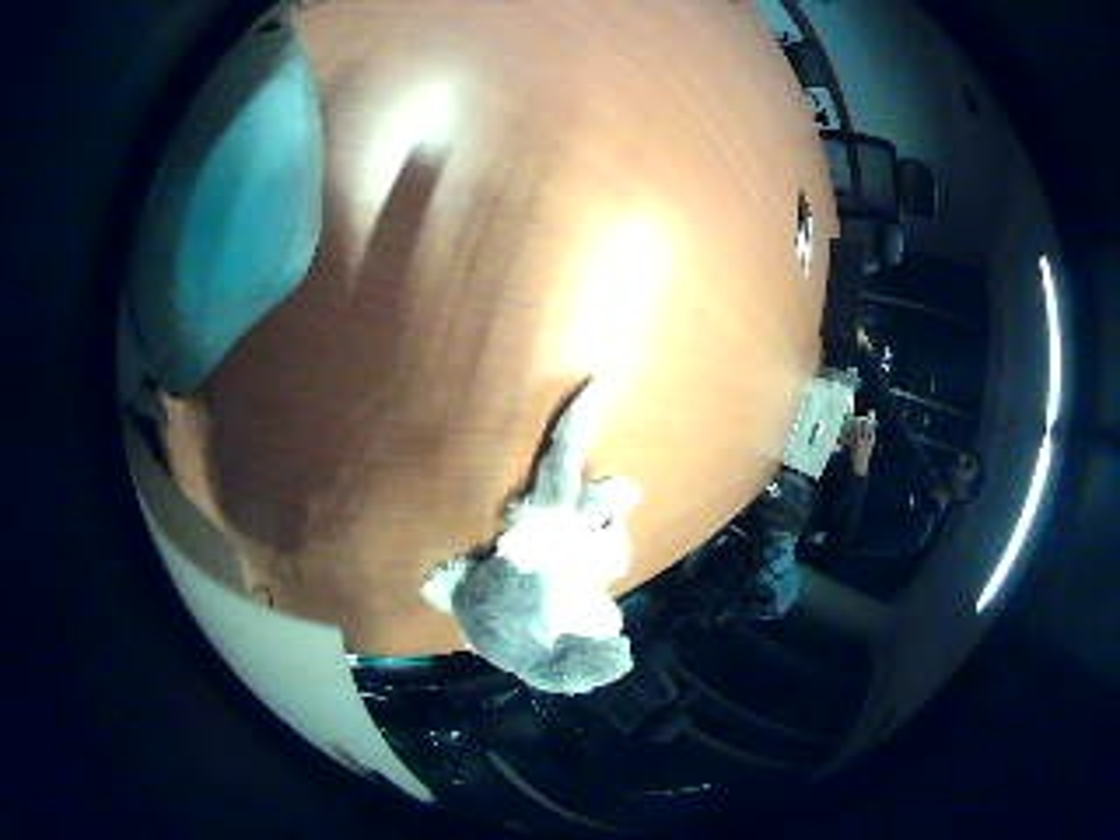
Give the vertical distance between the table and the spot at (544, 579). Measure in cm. 5.3
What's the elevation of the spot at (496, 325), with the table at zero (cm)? 0.0
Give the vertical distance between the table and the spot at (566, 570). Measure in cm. 5.7
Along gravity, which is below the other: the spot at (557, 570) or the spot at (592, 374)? spot at (592, 374)
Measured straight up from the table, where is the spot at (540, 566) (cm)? 4.8
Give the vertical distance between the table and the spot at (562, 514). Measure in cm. 3.9
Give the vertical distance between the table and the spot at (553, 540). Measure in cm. 4.4
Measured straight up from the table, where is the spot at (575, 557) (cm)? 5.5
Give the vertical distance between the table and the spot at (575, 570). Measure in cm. 5.9
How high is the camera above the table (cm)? 12.6
